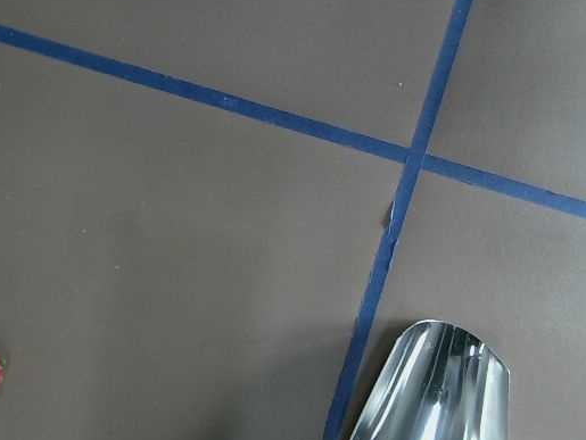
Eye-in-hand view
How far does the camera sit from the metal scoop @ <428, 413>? 0.312 meters
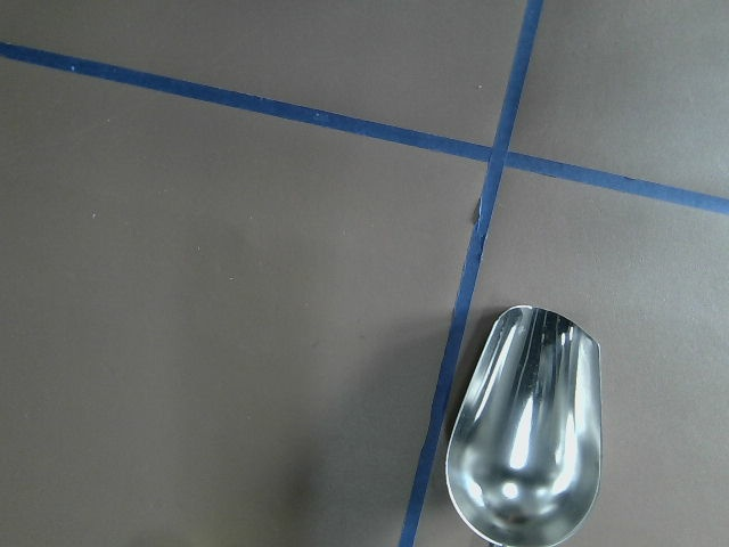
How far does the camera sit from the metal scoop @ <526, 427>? 0.344 meters
